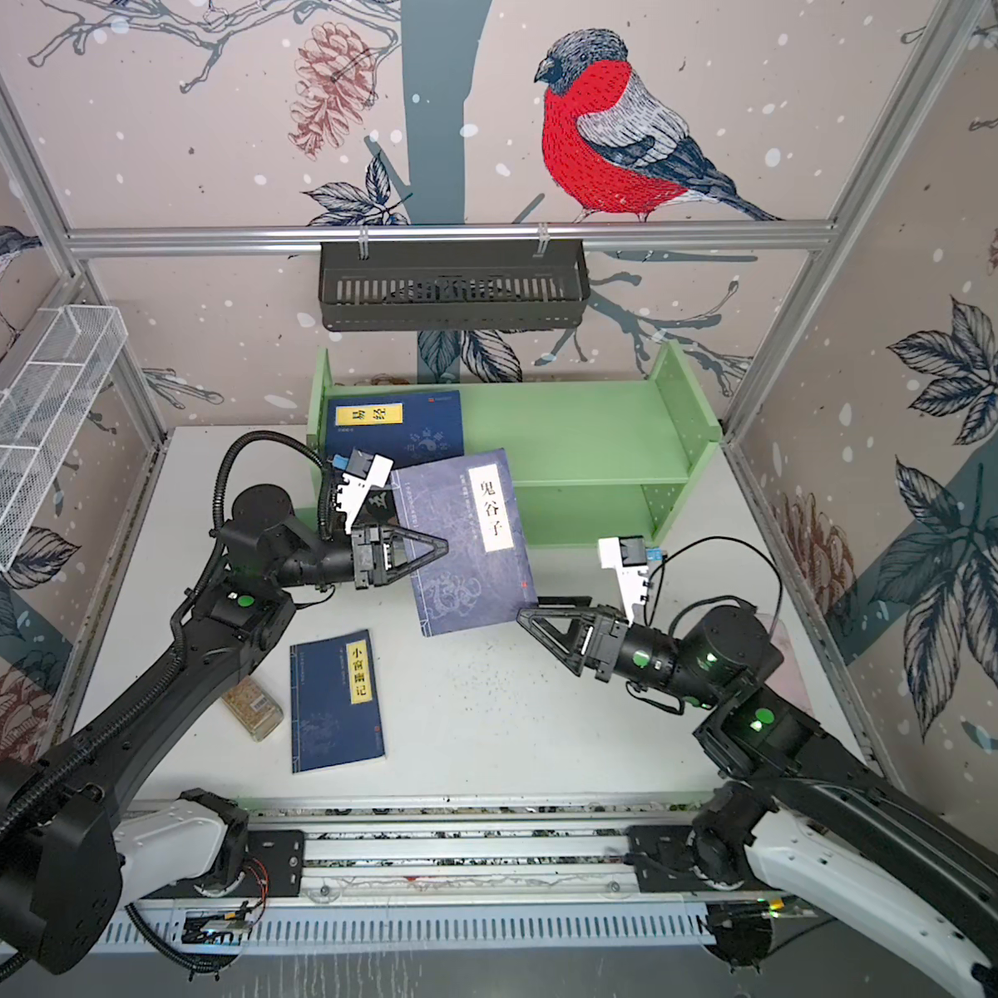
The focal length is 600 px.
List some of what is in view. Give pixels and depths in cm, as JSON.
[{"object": "black hanging basket", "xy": [540, 283], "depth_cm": 94.9}, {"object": "aluminium base rail", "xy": [384, 874], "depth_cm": 73.9}, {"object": "white wire mesh basket", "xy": [4, 478], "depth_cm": 74.9}]
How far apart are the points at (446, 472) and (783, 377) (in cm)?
82.8
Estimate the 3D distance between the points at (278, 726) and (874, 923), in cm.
67.8
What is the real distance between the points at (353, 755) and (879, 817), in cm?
57.7
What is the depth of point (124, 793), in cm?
43.9
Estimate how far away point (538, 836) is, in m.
0.776
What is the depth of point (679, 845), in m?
0.751
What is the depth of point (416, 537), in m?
0.653
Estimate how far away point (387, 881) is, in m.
0.732
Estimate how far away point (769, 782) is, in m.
0.537
